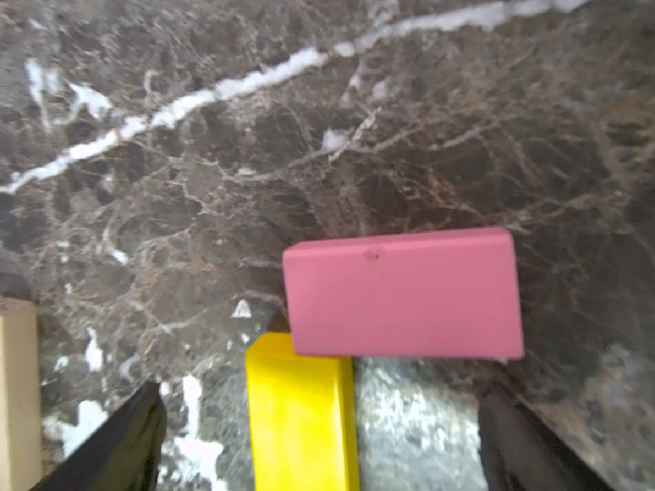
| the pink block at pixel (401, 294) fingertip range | 34 millimetres. |
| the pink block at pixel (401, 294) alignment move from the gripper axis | 21 millimetres right, 23 millimetres up. |
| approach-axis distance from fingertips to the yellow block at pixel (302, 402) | 8 millimetres. |
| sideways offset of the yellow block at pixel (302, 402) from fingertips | 5 millimetres left. |
